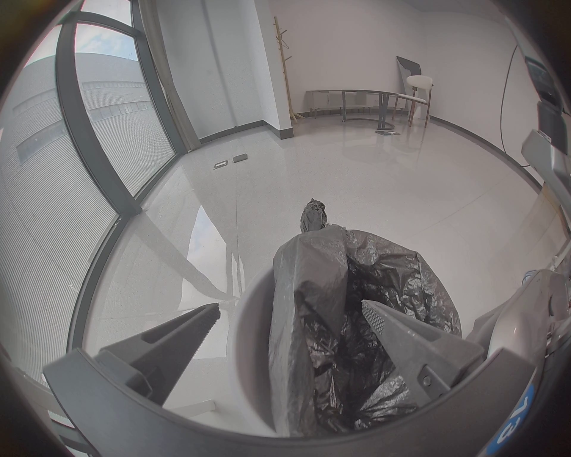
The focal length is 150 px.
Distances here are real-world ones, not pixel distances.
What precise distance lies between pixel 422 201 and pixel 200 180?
1321 mm

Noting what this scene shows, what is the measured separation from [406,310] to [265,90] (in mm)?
2031

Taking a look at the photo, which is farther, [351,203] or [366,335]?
[351,203]

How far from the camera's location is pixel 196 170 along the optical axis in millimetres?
1213

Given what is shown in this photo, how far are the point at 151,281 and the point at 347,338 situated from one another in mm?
662

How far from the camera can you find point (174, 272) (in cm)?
47.6

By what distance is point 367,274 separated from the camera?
169mm

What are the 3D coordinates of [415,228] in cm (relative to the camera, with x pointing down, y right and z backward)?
(-0.2, 46.0, -44.7)

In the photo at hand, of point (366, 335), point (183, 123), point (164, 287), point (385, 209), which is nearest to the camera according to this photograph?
point (366, 335)

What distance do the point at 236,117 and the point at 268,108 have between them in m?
0.859

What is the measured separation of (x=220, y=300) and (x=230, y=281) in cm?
6.2

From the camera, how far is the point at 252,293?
0.469 ft

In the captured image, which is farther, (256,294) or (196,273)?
(196,273)

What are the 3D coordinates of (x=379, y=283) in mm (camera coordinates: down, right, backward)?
(67, 116, -166)

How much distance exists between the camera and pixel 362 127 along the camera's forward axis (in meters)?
1.447

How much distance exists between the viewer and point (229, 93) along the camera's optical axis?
5.804 feet

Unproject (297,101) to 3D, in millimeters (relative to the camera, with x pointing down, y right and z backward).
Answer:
(-2025, 199, -2023)

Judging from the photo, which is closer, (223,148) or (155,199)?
(155,199)

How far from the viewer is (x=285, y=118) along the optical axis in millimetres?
1268

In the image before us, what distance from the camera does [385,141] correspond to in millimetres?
1086

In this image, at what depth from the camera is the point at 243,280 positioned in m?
0.426

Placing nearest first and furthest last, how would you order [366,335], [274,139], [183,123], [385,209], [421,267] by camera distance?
1. [421,267]
2. [366,335]
3. [385,209]
4. [274,139]
5. [183,123]

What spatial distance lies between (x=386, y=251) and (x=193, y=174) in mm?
1417
